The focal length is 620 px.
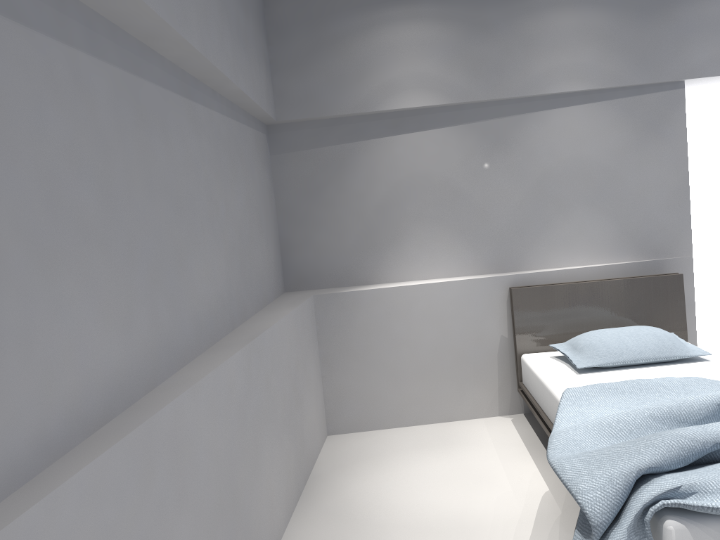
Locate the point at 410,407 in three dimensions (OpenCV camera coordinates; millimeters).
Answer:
(323, 871, 3951)

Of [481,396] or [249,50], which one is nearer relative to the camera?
[249,50]

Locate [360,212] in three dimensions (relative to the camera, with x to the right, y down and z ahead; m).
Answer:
(0.00, -0.37, 4.07)

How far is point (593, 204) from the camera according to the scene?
157 inches

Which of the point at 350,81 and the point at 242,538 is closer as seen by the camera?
the point at 242,538

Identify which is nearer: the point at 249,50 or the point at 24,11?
the point at 24,11

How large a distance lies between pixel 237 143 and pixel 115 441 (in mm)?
2066

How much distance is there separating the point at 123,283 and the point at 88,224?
0.75 ft

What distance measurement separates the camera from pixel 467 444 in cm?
358

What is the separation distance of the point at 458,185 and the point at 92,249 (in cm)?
280

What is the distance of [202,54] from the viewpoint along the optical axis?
2271mm

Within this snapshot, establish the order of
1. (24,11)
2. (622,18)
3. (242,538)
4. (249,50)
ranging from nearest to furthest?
(24,11)
(242,538)
(249,50)
(622,18)

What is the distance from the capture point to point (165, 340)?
2026 millimetres

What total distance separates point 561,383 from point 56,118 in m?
2.58

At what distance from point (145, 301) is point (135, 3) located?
0.85 m

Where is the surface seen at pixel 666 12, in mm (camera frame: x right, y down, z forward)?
(1873, -1576, 3813)

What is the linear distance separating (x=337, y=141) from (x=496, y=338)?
1.62m

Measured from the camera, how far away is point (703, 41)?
3824 mm

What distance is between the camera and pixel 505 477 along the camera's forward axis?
3.10m

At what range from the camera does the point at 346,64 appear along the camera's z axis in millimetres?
3891

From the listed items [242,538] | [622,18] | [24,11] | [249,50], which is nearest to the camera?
[24,11]

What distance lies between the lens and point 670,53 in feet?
12.6

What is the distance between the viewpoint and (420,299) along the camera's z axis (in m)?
3.90
